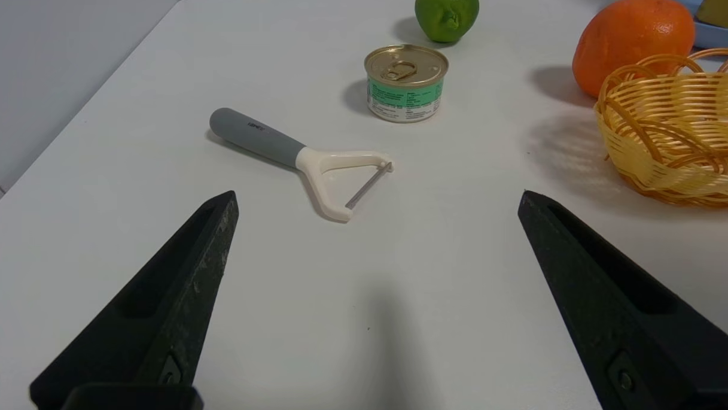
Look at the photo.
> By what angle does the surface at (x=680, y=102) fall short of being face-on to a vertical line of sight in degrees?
51
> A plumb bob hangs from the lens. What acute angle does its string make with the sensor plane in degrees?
46
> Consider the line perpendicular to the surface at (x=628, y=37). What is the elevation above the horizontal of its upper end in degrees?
28
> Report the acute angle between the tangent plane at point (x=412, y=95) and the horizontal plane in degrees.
89
